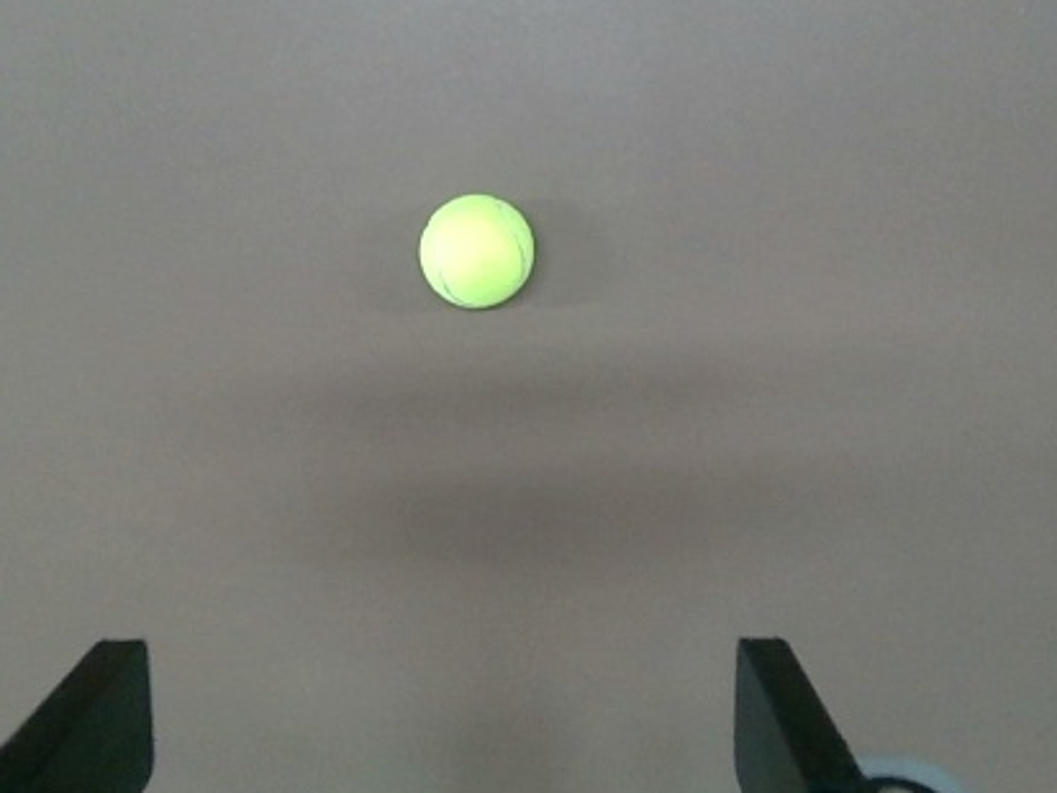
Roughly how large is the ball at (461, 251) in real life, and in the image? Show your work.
True span ≈ 6.9 cm
Edge pixels: (419, 251), (537, 251)
Span in the image = 537 - 419 = 118 px
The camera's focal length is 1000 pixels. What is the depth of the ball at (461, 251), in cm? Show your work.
Distance from the camera = focal length × true span / span in the image = 1000 × 6.9 / 118 = 58.5 cm
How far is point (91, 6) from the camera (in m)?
0.603
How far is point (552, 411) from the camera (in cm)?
62.9
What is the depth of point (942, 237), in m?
0.596
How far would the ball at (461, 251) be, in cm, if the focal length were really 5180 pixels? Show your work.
Distance from the camera = focal length × true span / span in the image = 5180 × 6.9 / 118 = 302.9 cm
